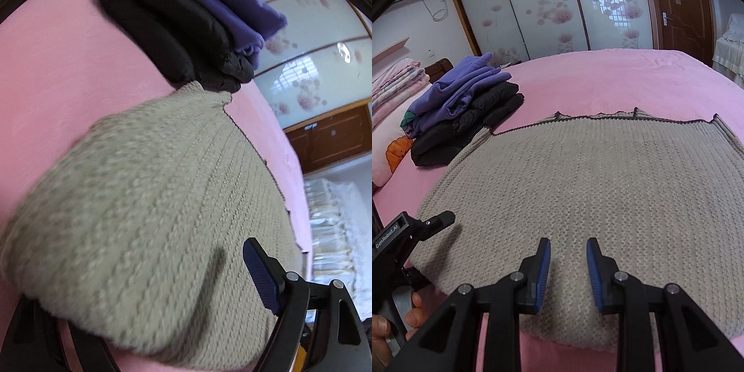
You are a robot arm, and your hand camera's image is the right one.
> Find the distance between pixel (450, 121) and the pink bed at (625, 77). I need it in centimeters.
46.0 centimeters
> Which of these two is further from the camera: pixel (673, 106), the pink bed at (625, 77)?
the pink bed at (625, 77)
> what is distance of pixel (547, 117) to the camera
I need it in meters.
0.303 meters
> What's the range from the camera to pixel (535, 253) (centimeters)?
13.7 centimeters
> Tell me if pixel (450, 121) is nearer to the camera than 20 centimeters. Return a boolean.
false
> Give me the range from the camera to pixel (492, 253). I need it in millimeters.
145 millimeters
